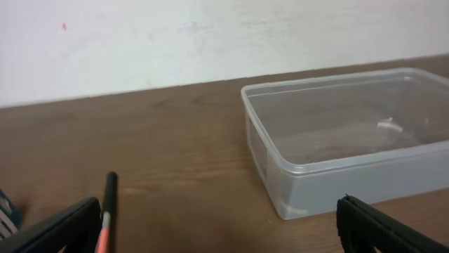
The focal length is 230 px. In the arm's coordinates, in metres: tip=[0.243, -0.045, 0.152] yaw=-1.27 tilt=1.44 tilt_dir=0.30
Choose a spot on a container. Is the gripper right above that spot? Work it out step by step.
Container: at (348, 131)
Spot straight below the gripper: below the picture
Error right in the picture ≈ 0.221 m
Error up in the picture ≈ 0.278 m
Picture right, in the arm's axes = (cos(yaw), sin(yaw)) = (cos(-1.27), sin(-1.27)) = (0.296, -0.955)
Picture up, in the arm's axes = (-sin(yaw), cos(yaw)) = (0.955, 0.296)
Move = error right × picture right + error up × picture up = 0.221 × (0.296, -0.955) + 0.278 × (0.955, 0.296) = (0.331, -0.129) m
New position = tip + move = (0.243, -0.045) + (0.331, -0.129) = (0.574, -0.174) m
Distance to move = √(0.331² + (-0.129)²) = 0.355 m
Lined up (within 0.02 m)? 0.355 ≥ 0.02, so no
